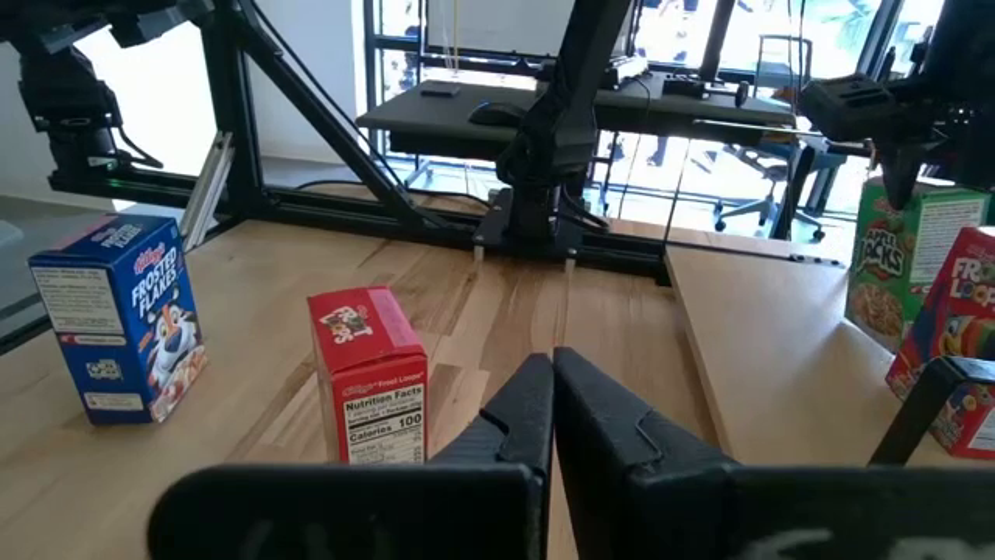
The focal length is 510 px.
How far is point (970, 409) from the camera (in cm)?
29.1
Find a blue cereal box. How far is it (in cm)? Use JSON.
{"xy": [112, 280], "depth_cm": 27.6}
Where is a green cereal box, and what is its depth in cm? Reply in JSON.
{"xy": [907, 235], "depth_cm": 35.2}
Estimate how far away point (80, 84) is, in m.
0.604
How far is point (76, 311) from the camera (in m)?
0.283
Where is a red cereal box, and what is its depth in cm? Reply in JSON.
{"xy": [952, 332], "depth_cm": 30.7}
